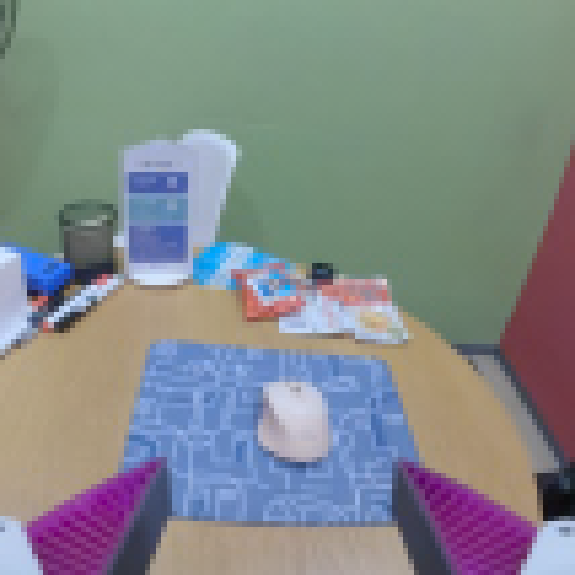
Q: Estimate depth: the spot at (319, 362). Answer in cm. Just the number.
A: 58.1
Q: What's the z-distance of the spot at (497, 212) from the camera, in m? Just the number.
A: 1.578
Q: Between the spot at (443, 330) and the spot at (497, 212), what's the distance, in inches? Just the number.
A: 20.9
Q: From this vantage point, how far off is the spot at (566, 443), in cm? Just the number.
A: 139.8
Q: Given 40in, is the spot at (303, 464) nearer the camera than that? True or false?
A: true
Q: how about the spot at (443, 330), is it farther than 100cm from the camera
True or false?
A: true
